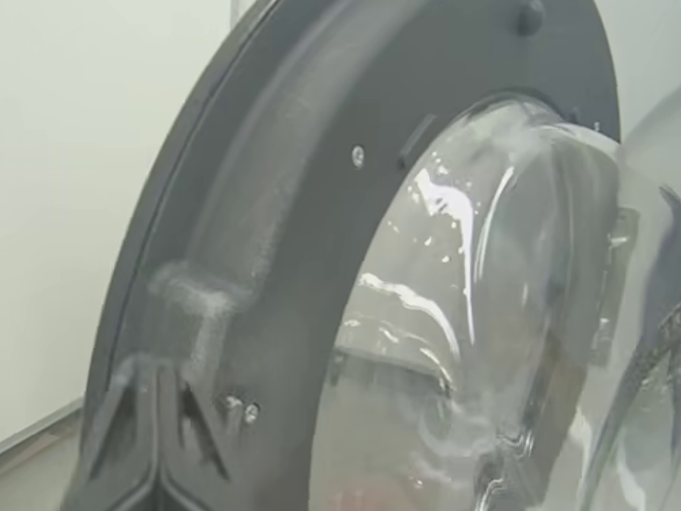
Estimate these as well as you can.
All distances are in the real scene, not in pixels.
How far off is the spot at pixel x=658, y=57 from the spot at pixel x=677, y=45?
Taking depth into account, the spot at pixel x=677, y=45 and the spot at pixel x=658, y=57 are 0.5 inches apart.

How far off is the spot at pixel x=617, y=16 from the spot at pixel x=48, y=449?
Taking depth into account, the spot at pixel x=48, y=449 and the spot at pixel x=617, y=16 are 33.0 inches apart.

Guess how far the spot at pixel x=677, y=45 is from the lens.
The photo places the spot at pixel x=677, y=45 at a depth of 19.5 inches.

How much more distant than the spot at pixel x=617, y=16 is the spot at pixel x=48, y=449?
Relative to the camera, the spot at pixel x=48, y=449 is deeper than the spot at pixel x=617, y=16 by 15.5 inches.

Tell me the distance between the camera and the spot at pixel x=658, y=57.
The depth of the spot at pixel x=658, y=57 is 19.6 inches.

